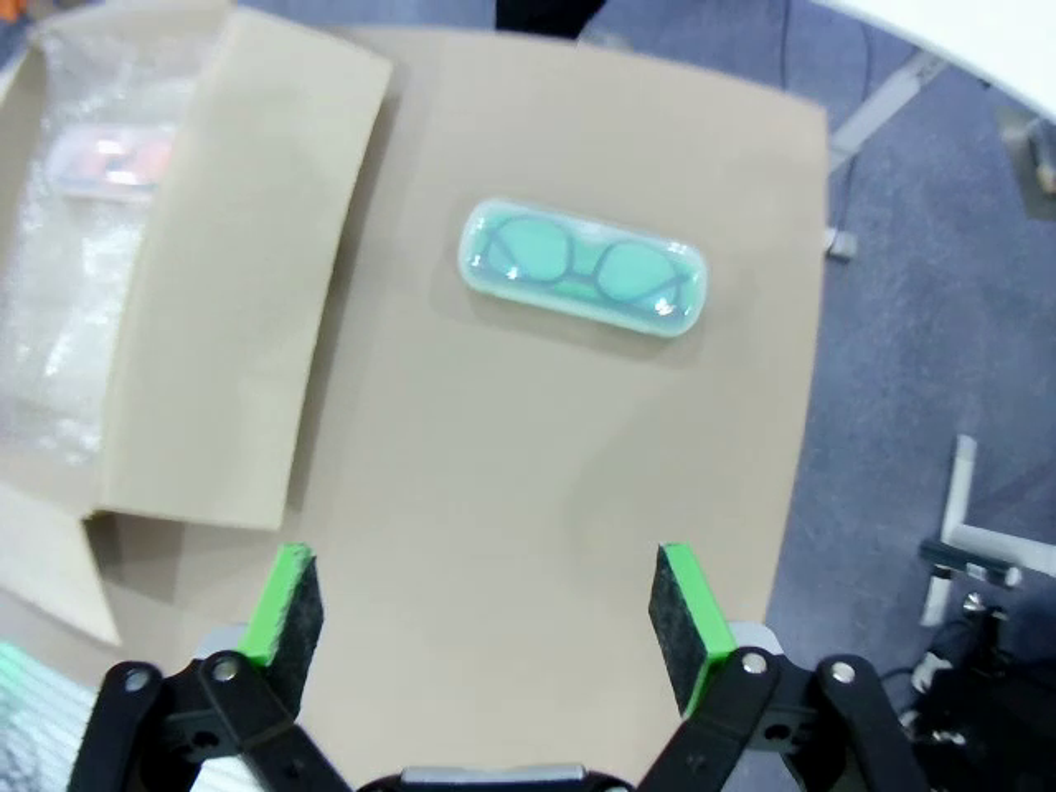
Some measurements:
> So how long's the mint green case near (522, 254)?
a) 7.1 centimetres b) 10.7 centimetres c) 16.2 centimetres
c
